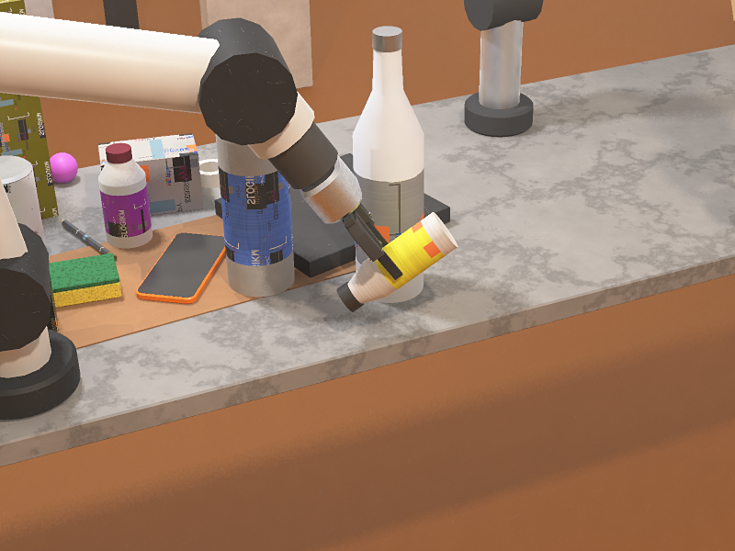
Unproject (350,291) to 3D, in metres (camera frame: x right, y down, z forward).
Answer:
(-0.018, 0.017, 1.299)

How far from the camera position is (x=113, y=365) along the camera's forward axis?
1.303 metres

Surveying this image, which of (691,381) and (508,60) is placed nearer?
(508,60)

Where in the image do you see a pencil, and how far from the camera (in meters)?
(86, 238), 1.519 meters

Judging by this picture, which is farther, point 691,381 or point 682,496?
point 691,381

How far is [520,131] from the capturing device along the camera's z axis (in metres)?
1.772

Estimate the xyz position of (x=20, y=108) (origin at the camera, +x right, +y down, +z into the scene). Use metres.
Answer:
(-0.414, -0.199, 1.504)

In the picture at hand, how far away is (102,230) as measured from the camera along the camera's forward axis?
155.4 centimetres

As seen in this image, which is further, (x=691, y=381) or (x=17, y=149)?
(x=691, y=381)

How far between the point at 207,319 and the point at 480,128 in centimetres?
57.6

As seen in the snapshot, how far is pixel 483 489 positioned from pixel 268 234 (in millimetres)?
852

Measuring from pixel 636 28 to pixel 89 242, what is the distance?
279.0 cm

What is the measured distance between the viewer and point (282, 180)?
135.6cm

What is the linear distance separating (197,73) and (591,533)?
1137mm

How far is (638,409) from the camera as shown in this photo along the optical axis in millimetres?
2245

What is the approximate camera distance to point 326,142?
1.220 m

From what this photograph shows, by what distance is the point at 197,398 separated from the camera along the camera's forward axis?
1.261 meters

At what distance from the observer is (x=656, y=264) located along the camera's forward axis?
57.43 inches
